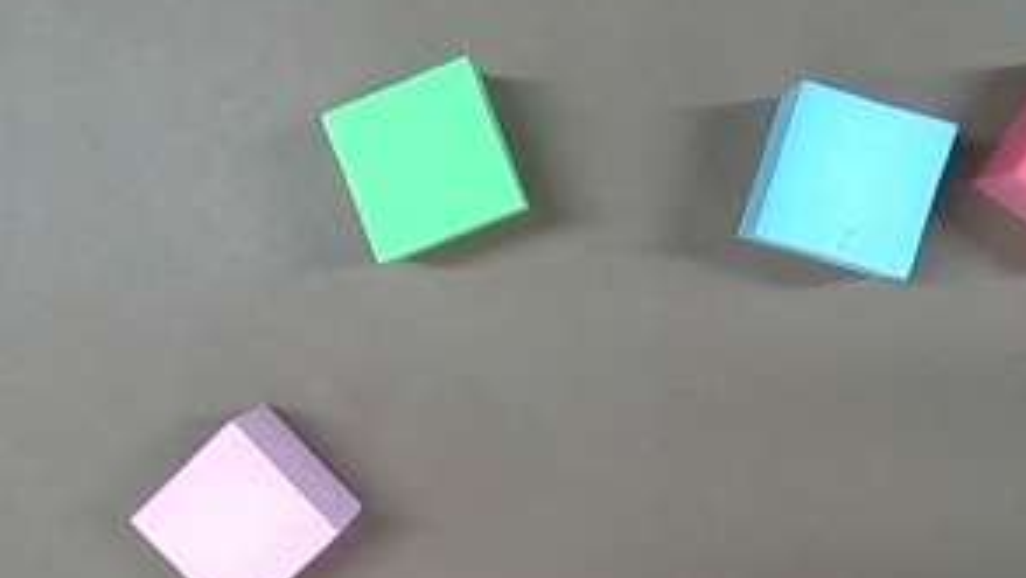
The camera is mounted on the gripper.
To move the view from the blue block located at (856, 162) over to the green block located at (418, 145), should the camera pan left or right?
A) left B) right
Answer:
A
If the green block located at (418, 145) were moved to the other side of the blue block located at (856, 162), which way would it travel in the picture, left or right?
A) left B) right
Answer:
B
